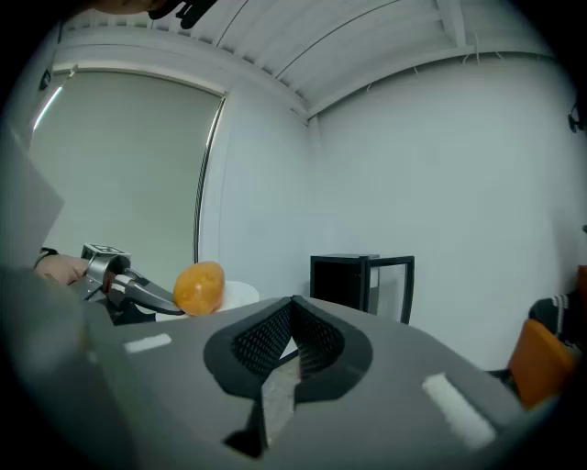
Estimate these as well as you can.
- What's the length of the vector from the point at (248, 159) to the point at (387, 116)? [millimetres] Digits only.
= 1295
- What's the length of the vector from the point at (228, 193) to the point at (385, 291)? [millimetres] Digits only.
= 1154
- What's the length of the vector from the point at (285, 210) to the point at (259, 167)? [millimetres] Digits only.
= 396
